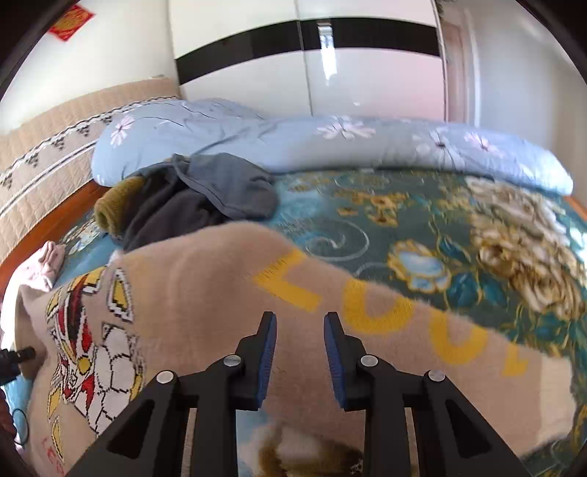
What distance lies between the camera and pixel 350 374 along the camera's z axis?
0.072 metres

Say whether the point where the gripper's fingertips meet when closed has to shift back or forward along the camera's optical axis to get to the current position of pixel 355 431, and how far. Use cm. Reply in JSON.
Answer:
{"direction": "back", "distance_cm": 2.6}

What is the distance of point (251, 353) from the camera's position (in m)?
0.085

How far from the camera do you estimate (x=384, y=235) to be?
10.56 inches

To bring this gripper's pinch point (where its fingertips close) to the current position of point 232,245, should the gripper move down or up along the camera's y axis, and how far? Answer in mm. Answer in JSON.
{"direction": "up", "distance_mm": 47}

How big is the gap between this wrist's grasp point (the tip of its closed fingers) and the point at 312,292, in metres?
0.032

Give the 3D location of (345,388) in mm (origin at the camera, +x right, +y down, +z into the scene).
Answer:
(16, 44, 67)

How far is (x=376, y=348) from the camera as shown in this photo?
122 mm

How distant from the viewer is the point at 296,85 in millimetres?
1251

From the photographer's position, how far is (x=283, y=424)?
0.399 feet

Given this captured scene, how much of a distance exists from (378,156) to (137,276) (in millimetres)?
481

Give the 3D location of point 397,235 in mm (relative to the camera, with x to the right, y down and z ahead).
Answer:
(125, -29, 264)

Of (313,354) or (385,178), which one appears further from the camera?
(385,178)

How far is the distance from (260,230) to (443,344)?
0.164 meters

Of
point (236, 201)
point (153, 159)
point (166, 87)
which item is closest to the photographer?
point (236, 201)

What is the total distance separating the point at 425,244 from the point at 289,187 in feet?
0.920

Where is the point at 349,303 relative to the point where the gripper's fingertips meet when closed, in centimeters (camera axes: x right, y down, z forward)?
(3.4, -0.6, 1.9)

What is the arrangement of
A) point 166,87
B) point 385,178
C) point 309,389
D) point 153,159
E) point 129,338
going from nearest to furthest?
point 309,389 → point 129,338 → point 385,178 → point 153,159 → point 166,87

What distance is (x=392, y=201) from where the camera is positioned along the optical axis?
0.332 m

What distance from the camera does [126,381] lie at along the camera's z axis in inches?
5.25

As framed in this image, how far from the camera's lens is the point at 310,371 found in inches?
4.94

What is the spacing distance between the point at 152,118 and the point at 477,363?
1070mm

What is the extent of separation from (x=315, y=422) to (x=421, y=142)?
1.842 ft

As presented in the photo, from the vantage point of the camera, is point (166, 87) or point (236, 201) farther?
point (166, 87)

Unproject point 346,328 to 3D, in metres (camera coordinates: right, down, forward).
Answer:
(0.031, 0.044, 0.136)

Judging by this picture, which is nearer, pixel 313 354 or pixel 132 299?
pixel 313 354

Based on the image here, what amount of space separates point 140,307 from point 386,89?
1.752m
